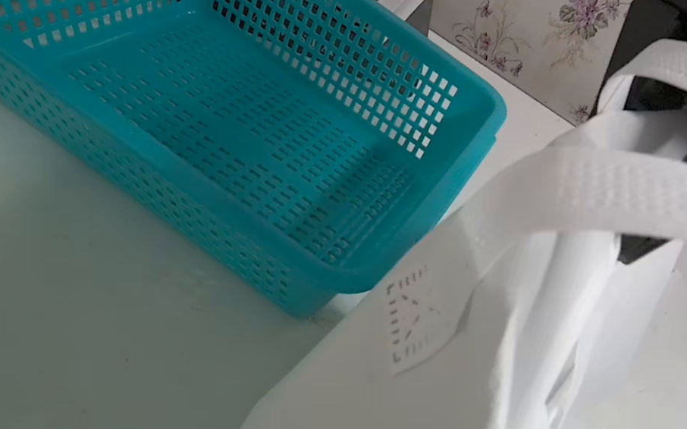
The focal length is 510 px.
At what distance from the camera does the spot at column 31, row 152 appear in cm? Number only.
41.3
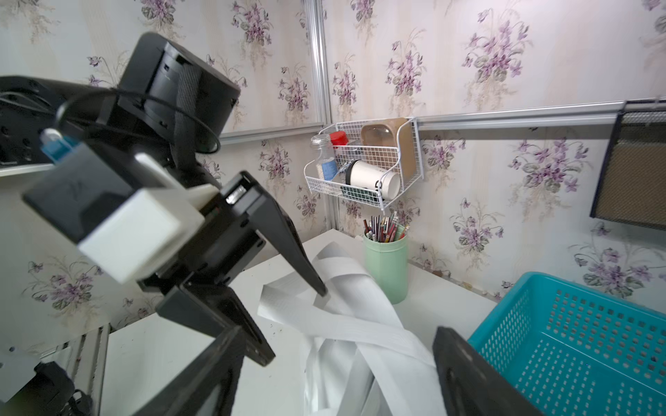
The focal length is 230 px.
At what distance from the camera does the spot at column 347, row 328 appear in cm? Number only.
17.2
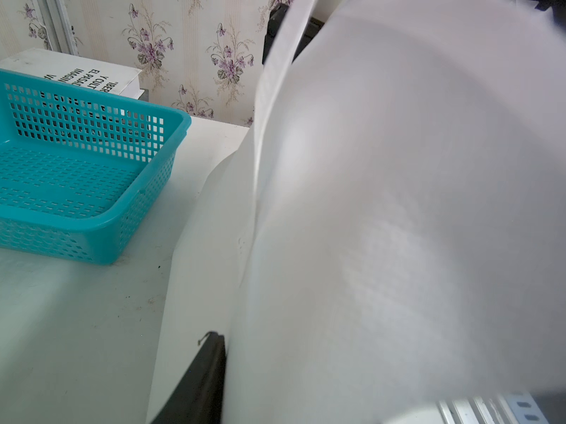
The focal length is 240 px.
At what distance from the camera does the spot at column 17, row 220 appear in cm? Number only.
18.2
